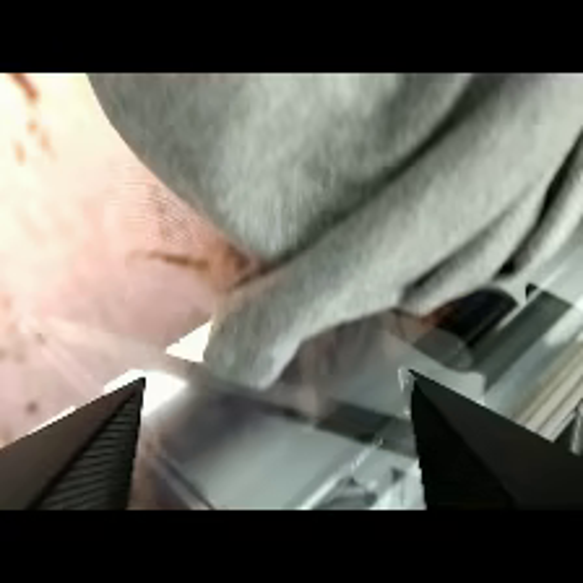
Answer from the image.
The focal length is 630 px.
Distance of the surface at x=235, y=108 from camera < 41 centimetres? yes
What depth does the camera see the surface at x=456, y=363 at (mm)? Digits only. 415
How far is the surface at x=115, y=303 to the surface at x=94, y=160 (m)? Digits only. 0.051
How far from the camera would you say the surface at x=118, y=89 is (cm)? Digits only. 18.6
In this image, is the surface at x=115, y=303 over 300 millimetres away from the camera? no
